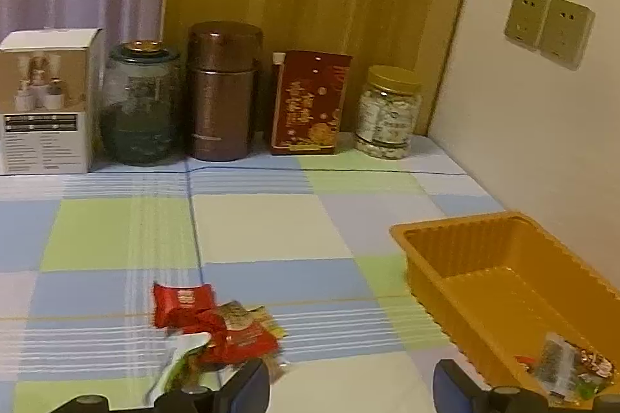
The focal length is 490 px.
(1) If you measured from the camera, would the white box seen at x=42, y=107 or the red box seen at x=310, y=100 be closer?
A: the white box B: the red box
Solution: A
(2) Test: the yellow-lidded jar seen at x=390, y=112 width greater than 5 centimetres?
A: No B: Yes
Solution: B
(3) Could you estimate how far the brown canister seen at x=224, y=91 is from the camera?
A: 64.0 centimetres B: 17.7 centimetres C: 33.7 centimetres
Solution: A
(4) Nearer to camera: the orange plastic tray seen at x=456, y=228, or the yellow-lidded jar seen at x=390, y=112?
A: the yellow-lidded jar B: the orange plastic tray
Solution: B
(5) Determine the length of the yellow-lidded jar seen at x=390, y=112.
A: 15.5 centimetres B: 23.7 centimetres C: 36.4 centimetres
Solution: A
